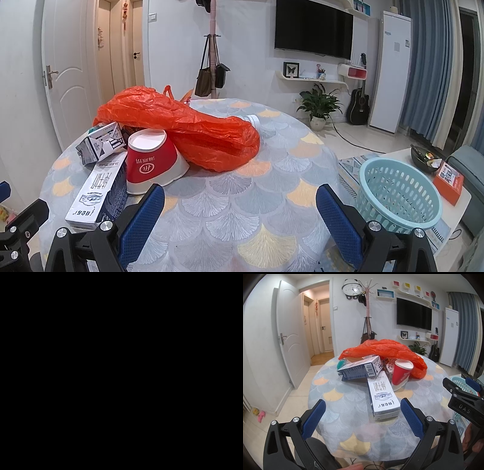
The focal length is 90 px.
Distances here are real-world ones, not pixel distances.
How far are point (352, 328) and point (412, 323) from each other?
4.387ft

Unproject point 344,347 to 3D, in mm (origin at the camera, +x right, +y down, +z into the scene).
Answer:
(-387, -545, 1865)

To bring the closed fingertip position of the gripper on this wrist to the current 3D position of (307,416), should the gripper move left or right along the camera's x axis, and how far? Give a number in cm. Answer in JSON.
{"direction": "left", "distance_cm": 5.3}

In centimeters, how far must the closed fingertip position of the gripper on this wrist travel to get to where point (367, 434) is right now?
8.6

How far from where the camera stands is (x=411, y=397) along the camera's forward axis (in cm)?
24.1

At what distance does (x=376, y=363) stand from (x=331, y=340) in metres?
3.32

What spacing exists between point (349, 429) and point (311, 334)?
3.44 meters

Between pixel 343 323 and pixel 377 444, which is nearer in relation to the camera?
pixel 377 444

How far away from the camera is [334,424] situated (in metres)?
0.17

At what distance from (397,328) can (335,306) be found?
1.38m

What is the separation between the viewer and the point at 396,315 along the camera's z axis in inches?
62.38

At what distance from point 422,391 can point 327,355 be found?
118.64 inches

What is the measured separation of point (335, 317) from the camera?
1.52 m

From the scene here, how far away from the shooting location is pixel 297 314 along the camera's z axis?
1.32m

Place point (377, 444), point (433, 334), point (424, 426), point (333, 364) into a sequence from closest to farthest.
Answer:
point (424, 426)
point (377, 444)
point (333, 364)
point (433, 334)

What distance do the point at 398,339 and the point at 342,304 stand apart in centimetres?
140.2

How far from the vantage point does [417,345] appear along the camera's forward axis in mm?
1892

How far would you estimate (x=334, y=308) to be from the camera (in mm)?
1425

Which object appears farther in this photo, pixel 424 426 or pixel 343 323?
pixel 343 323

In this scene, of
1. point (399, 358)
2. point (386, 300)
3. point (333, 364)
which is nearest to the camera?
point (399, 358)

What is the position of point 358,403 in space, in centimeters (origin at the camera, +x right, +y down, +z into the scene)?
(-1.2, 7.5, 23.0)

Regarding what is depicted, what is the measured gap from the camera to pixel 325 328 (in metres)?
2.88

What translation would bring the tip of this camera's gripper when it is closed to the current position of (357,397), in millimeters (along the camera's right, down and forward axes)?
(-17, 31, 117)

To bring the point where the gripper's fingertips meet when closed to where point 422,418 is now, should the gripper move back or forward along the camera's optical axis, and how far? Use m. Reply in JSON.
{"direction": "back", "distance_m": 0.067}

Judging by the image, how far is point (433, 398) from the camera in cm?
22.4

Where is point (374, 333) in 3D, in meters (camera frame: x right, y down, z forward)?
(0.205, -0.731, 1.564)

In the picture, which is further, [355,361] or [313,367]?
[313,367]
